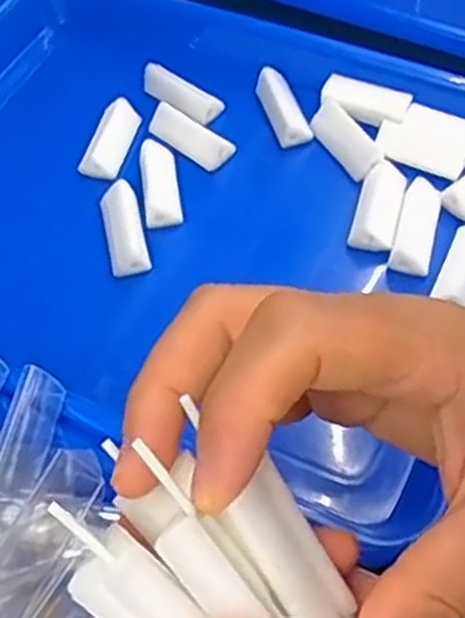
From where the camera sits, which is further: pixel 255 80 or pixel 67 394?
pixel 255 80

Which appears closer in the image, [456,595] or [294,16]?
[456,595]

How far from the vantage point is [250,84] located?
44.0cm

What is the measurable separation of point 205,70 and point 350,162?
102 millimetres

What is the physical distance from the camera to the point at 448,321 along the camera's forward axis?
0.186 m

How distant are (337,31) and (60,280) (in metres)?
0.235

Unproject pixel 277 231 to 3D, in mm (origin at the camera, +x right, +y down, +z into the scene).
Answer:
(22, -38, 393)

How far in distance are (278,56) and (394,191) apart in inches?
4.30

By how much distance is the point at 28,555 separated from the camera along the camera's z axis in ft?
0.962

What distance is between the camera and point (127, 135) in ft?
1.366

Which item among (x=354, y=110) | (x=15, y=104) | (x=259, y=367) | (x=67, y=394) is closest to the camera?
(x=259, y=367)

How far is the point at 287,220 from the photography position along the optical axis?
396 millimetres

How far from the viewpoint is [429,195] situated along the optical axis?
0.382m

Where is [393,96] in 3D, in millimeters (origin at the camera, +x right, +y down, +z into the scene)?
(85, -112, 420)

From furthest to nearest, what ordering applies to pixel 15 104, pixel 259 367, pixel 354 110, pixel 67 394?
1. pixel 15 104
2. pixel 354 110
3. pixel 67 394
4. pixel 259 367

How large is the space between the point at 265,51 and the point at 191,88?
46mm

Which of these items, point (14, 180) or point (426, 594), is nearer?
point (426, 594)

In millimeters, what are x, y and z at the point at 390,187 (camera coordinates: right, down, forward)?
(77, -59, 390)

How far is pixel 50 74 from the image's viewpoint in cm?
47.3

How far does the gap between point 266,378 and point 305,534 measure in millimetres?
42

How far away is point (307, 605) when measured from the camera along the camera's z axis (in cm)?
18.1

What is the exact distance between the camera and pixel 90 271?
385 mm
